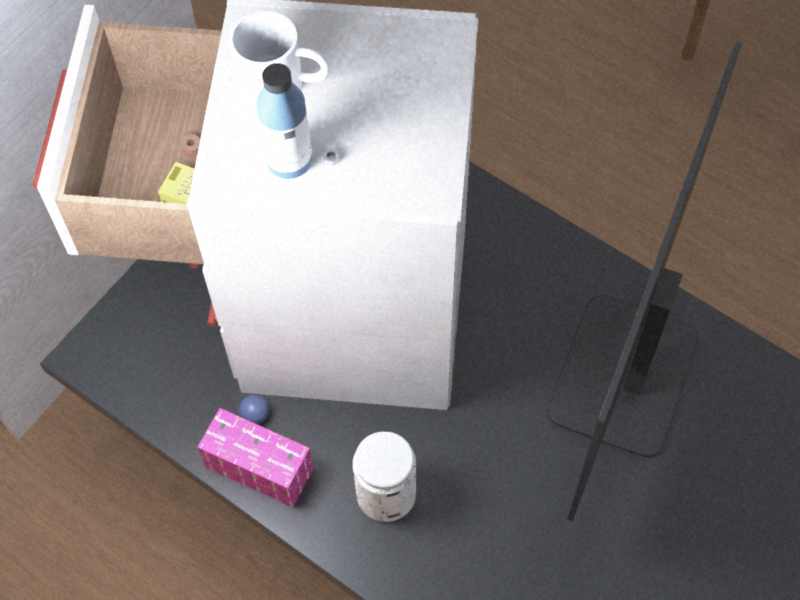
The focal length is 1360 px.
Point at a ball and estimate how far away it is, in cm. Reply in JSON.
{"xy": [254, 409], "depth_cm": 190.1}
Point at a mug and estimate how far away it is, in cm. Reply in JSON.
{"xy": [268, 45], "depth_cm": 157.2}
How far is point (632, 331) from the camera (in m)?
1.504
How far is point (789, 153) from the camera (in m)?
2.976
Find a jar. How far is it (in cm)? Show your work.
Location: (385, 476)
Opposite edges: (354, 477), (415, 477)
Size in the image = 415 − 354 = 61 px
Real size ≈ 7.9 cm
Depth = focal length × real size ÷ size in the image = 1360 × 7.9 ÷ 61 = 176.1 cm
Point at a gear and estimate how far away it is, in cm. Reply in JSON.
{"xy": [190, 141], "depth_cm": 172.8}
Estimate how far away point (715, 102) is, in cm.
164.4
